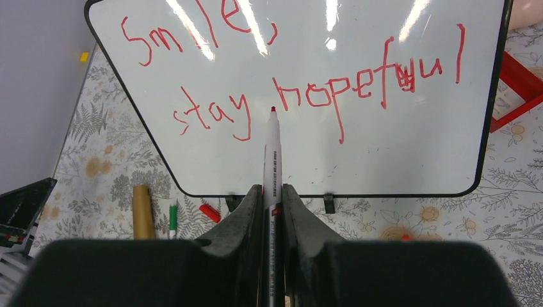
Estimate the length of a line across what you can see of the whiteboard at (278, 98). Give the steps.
Actual span ≈ 41.8 cm
Opposite edges: (129, 98), (493, 98)
Span in the image = 493 - 129 = 364 px
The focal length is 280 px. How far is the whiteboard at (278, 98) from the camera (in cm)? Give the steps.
Distance = focal length * actual span / span in the image = 280 * 41.8 / 364 = 32.2 cm
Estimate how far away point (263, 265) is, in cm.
10.2
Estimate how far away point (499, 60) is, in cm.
23.6
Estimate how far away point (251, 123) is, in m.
0.35
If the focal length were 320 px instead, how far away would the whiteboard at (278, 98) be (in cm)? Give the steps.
Distance = focal length * actual span / span in the image = 320 * 41.8 / 364 = 36.7 cm
